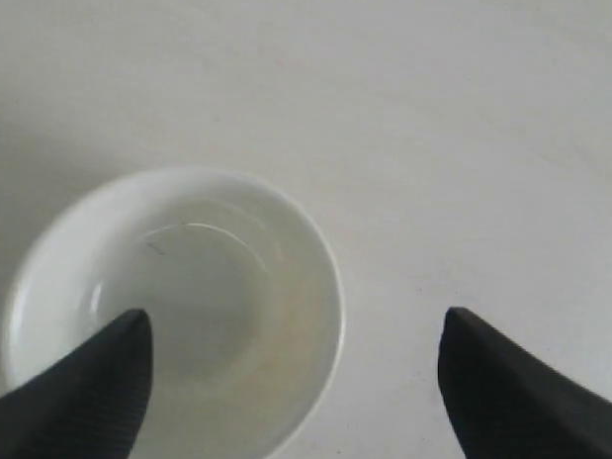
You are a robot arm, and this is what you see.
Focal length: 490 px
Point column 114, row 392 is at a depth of 9.3 cm.
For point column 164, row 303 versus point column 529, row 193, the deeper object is point column 529, row 193.
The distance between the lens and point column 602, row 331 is 30.1 cm.
